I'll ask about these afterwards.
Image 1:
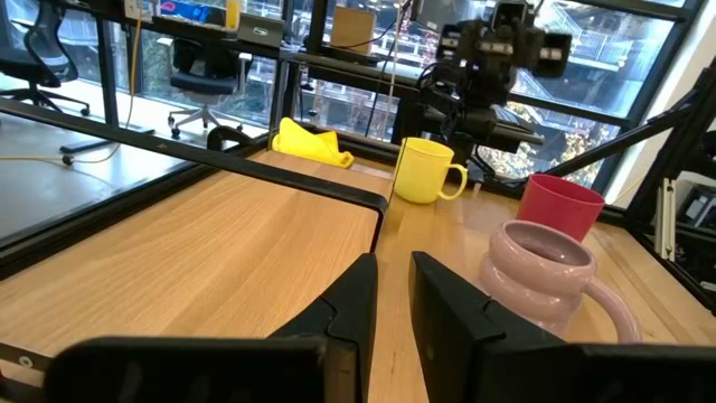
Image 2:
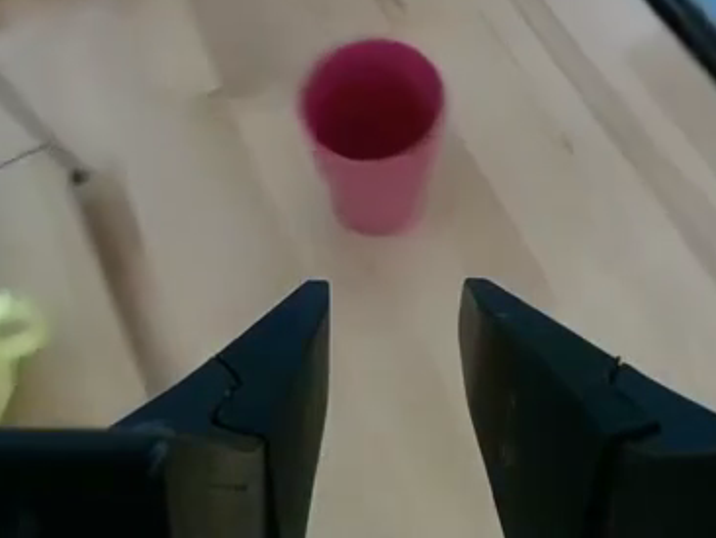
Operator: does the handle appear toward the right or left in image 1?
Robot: right
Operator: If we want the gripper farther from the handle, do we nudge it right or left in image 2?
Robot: right
